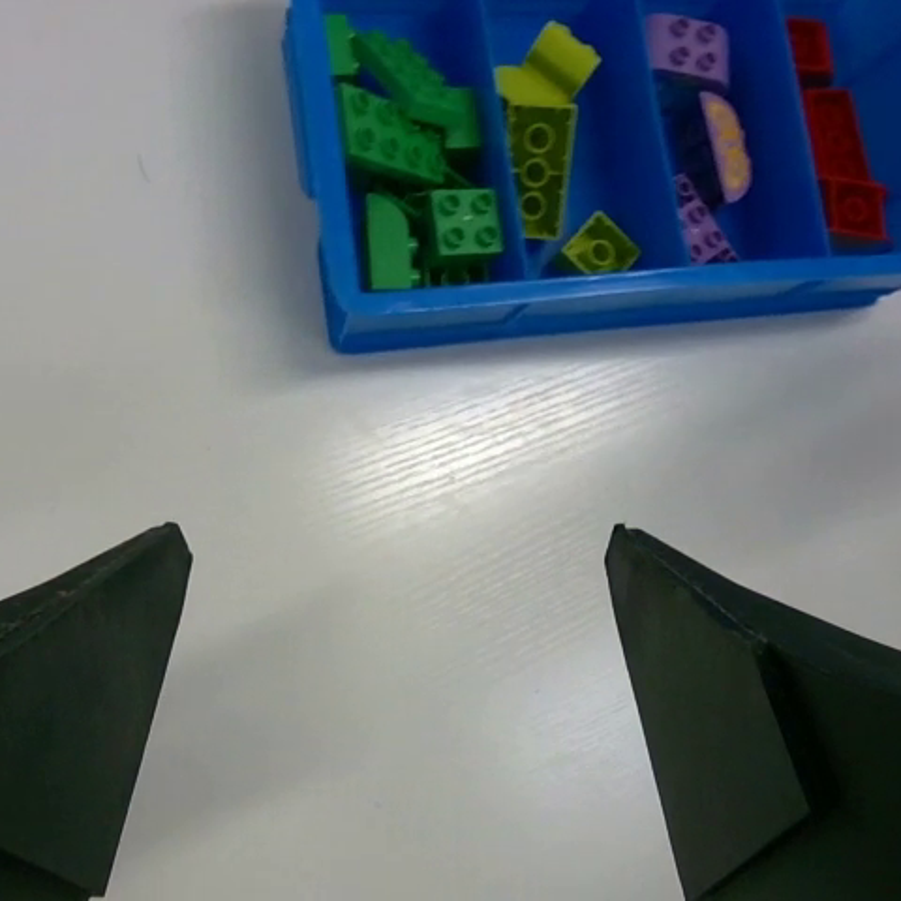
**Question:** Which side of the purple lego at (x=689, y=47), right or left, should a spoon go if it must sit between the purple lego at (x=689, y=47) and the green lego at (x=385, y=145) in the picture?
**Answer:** left

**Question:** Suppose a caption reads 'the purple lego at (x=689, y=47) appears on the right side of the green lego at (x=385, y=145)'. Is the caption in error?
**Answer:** no

